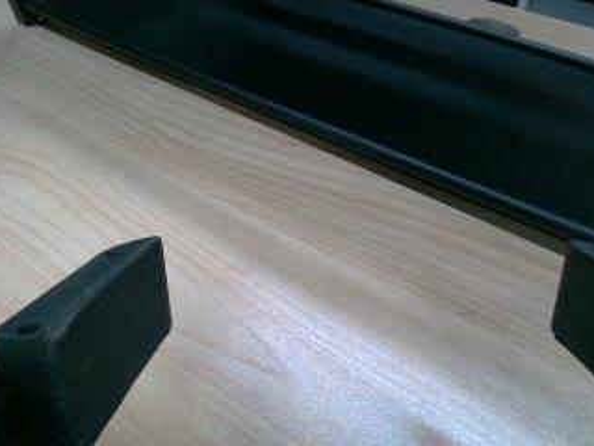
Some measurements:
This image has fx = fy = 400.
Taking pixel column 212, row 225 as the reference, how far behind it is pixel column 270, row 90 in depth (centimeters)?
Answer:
approximately 3.6 centimeters
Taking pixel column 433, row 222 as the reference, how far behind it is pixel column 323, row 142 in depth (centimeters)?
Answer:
approximately 2.7 centimeters
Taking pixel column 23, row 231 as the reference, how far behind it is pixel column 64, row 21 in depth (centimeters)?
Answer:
approximately 7.9 centimeters
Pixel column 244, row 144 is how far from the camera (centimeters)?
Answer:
approximately 16.5 centimeters
